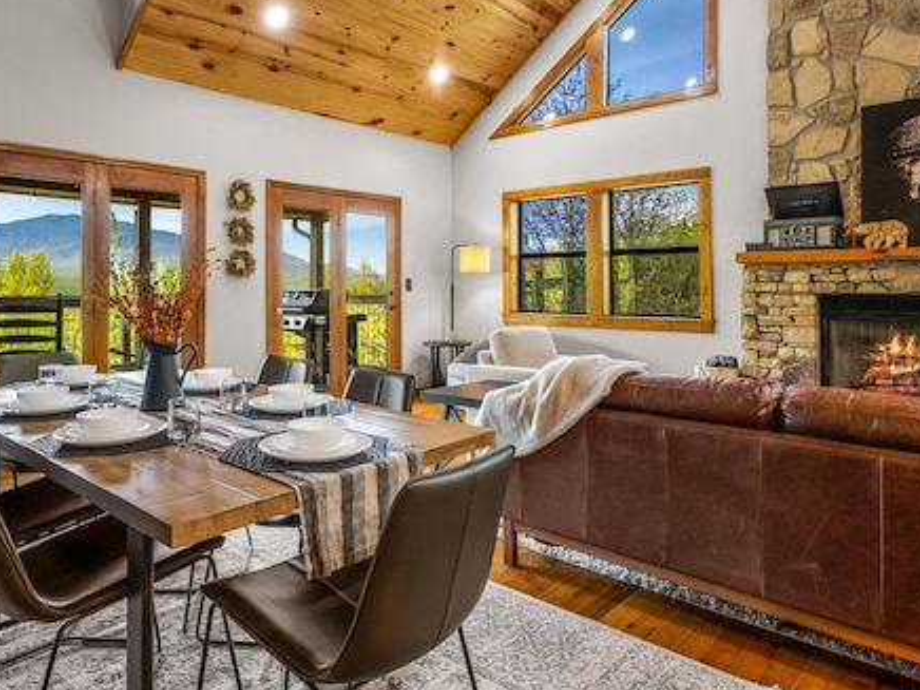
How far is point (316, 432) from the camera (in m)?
1.617
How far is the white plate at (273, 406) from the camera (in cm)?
208.0
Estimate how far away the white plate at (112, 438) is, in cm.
175.2
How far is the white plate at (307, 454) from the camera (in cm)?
160.5
